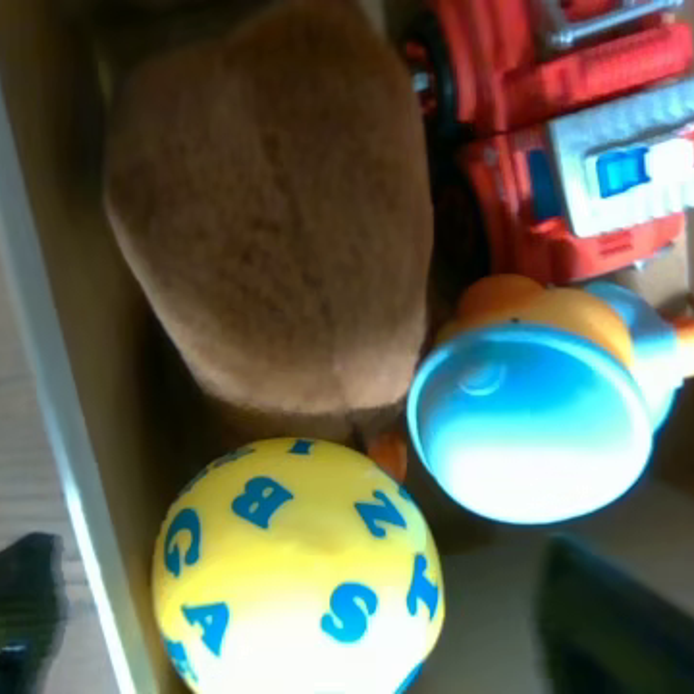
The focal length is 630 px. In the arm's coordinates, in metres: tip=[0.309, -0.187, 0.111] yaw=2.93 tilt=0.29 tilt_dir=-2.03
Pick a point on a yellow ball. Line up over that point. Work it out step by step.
Yellow ball: pixel (297, 569)
Going straight down, the gripper lands at: (273, 491)
Offset right in the image ≈ 0.004 m
Offset up in the image ≈ -0.011 m
Image right, in the arm's axes = (cos(yaw), sin(yaw)) = (cos(2.93), sin(2.93)) = (-0.978, 0.210)
Image up, in the arm's axes = (-sin(yaw), cos(yaw)) = (-0.210, -0.978)
Move = offset right × image right + offset up × image up = 0.004 × (-0.978, 0.210) + (-0.011) × (-0.210, -0.978) = (-0.002, 0.012) m
Target = tip + move = (0.309, -0.187) + (-0.002, 0.012) = (0.307, -0.175) m
Length of the move = √((-0.002)² + 0.012²) = 0.012 m
Lined up before the move (within 0.02 m)? 0.012 < 0.02, so yes
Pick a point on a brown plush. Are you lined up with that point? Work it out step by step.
Brown plush: pixel (272, 214)
Going straight down, the gripper lands at: (273, 491)
Offset right in the image ≈ 0.000 m
Offset up in the image ≈ 0.054 m
Image right, in the arm's axes = (cos(yaw), sin(yaw)) = (cos(2.93), sin(2.93)) = (-0.978, 0.210)
Image up, in the arm's axes = (-sin(yaw), cos(yaw)) = (-0.210, -0.978)
Move = offset right × image right + offset up × image up = 0.000 × (-0.978, 0.210) + 0.054 × (-0.210, -0.978) = (-0.011, -0.053) m
Target = tip + move = (0.309, -0.187) + (-0.011, -0.053) = (0.298, -0.240) m
Length of the move = √((-0.011)² + (-0.053)²) = 0.054 m
Lined up (within 0.02 m)? 0.054 ≥ 0.02, so no
